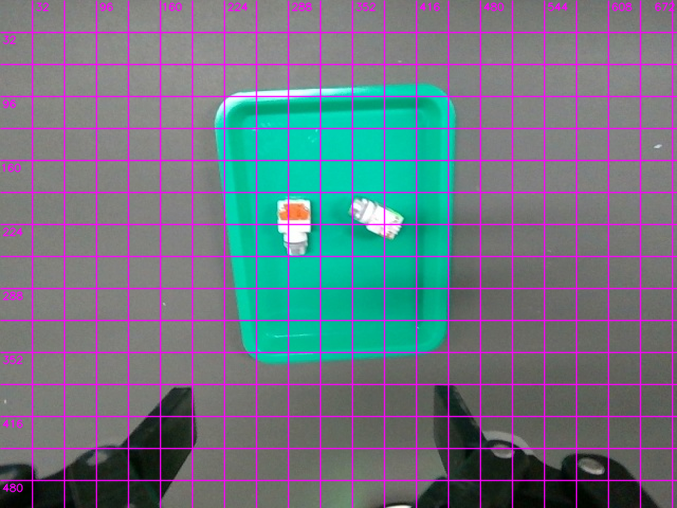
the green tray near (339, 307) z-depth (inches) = 21.5
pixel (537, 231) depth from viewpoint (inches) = 20.7
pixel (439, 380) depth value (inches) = 23.1
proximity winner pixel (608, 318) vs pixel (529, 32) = pixel (529, 32)
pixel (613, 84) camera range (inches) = 18.8
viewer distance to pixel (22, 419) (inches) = 22.7
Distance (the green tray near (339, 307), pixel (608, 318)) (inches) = 14.9
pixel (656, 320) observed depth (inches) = 22.6
